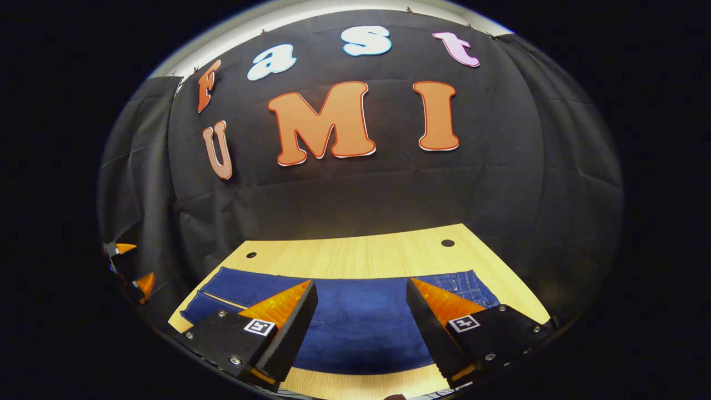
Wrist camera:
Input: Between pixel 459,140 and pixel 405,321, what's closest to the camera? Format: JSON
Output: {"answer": "pixel 405,321"}
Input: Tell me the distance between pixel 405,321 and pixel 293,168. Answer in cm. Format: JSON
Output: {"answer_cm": 60.4}
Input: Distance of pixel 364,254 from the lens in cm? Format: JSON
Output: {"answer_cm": 58.4}
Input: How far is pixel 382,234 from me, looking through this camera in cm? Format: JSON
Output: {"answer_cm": 69.0}
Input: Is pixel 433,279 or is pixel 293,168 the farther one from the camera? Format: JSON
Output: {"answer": "pixel 293,168"}
